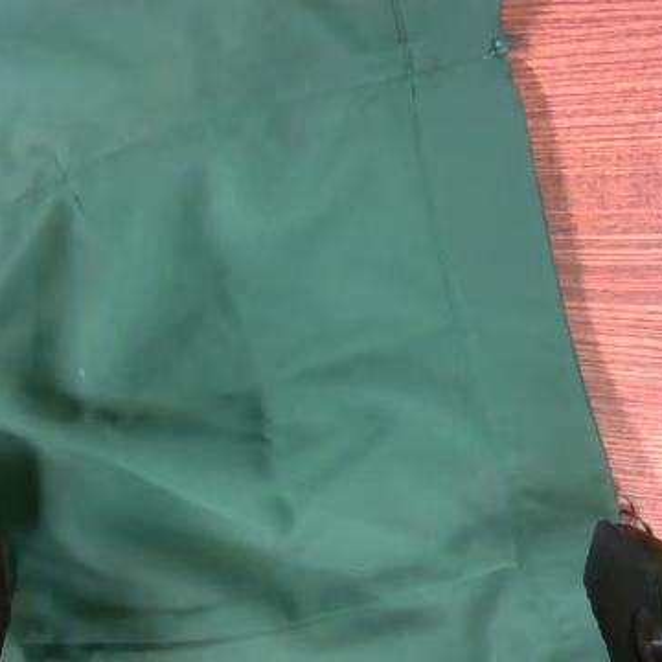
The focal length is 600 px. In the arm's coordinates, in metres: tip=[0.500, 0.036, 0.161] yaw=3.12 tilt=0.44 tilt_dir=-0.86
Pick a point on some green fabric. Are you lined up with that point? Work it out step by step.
Green fabric: at (159, 219)
Going straight down, the gripper lands at: (436, 371)
Error right in the image: about -0.137 m
Error up in the image: about 0.067 m
Image right, in the arm's axes = (cos(yaw), sin(yaw)) = (cos(3.12), sin(3.12)) = (-1.000, 0.022)
Image up, in the arm's axes = (-sin(yaw), cos(yaw)) = (-0.022, -1.000)
Move = error right * image right + error up * image up = -0.137 * (-1.000, 0.022) + 0.067 * (-0.022, -1.000) = (0.136, -0.070) m
New position = tip + move = (0.500, 0.036) + (0.136, -0.070) = (0.636, -0.034) m
Length of the move = sqrt(0.136^2 + (-0.070)^2) = 0.153 m
Lined up (within 0.02 m)? 0.153 >= 0.02, so no
